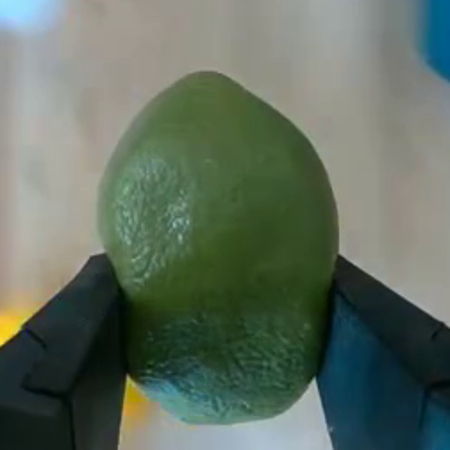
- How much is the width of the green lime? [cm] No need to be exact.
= 4
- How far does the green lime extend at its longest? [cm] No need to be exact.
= 6
